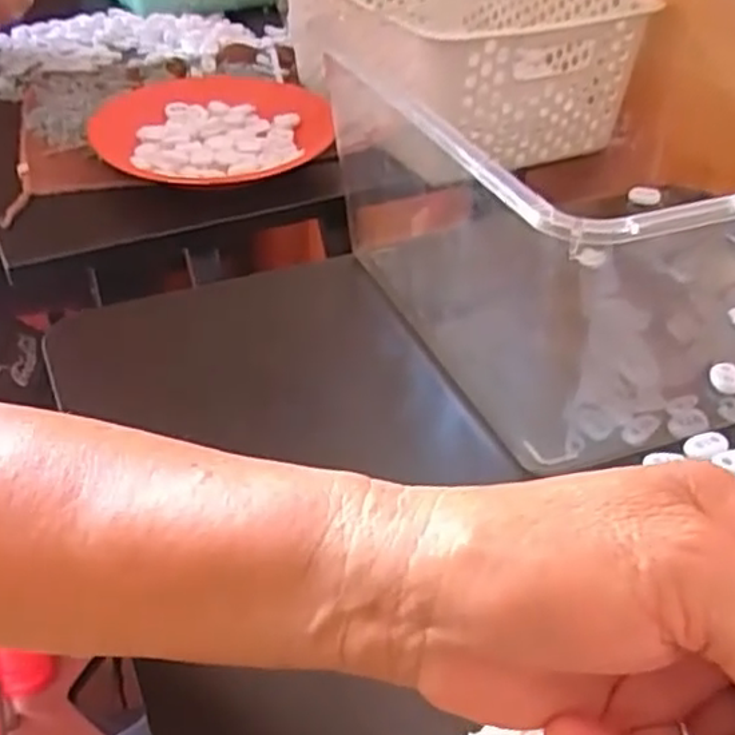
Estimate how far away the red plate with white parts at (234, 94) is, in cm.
67.6
